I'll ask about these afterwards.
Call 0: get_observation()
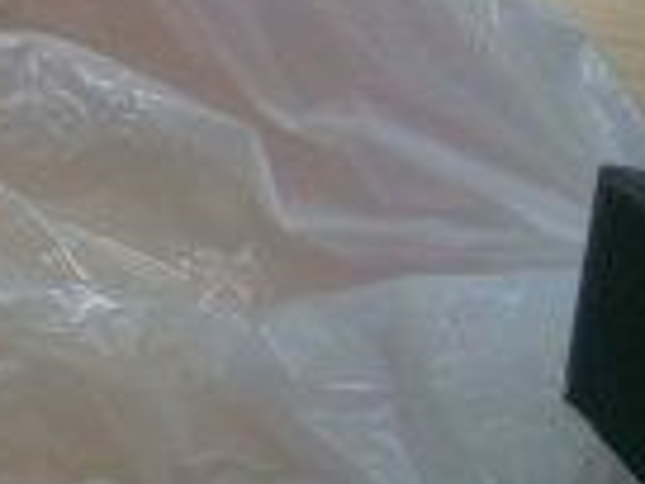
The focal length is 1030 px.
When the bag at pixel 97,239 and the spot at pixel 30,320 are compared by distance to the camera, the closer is the spot at pixel 30,320.
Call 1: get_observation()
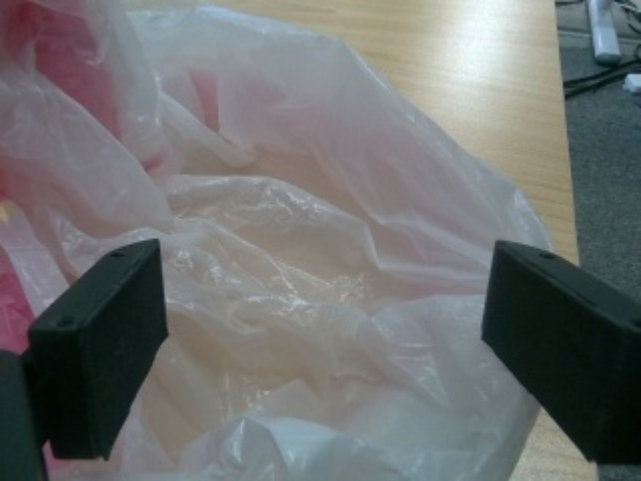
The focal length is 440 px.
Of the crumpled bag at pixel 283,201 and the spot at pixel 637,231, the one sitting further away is the spot at pixel 637,231.
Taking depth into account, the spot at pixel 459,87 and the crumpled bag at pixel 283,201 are 0.160m apart.
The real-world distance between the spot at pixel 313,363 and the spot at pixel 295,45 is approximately 0.107m.
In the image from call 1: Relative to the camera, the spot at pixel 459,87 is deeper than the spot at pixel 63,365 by 0.209m.
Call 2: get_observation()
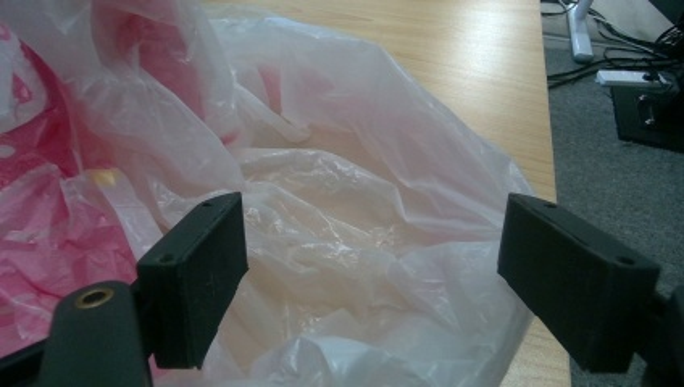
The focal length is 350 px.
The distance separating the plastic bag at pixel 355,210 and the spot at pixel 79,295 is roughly 0.124m.
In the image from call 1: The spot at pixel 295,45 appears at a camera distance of 0.150m.
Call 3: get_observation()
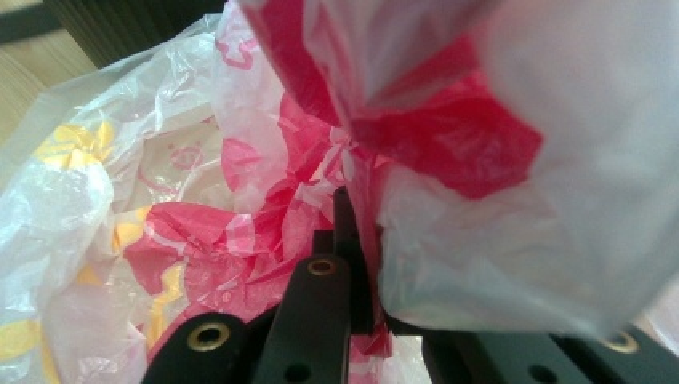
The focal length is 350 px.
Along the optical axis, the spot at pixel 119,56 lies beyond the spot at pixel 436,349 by 0.167m.
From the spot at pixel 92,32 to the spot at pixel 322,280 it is 0.242m.
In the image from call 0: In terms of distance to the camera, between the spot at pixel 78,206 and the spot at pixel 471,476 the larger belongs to the spot at pixel 78,206.
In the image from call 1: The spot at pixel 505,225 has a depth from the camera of 0.150m.
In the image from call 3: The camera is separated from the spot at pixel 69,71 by 0.265m.
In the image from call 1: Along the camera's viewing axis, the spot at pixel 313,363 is 0.135m out.
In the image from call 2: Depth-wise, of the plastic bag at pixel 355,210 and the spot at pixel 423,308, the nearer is the spot at pixel 423,308.
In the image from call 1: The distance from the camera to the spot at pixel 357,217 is 0.174m.
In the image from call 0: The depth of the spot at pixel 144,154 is 0.173m.
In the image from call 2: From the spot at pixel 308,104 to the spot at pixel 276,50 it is 0.031m.
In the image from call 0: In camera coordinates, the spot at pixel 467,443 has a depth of 0.123m.
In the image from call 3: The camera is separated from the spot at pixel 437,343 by 0.063m.
